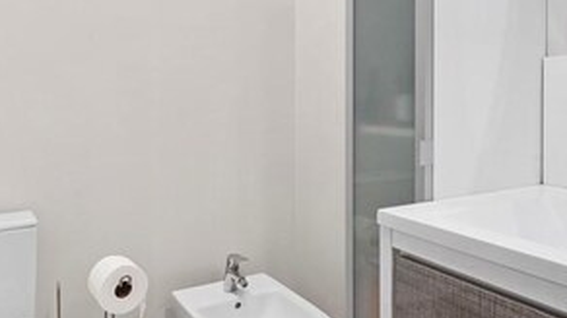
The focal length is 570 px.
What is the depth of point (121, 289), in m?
1.74
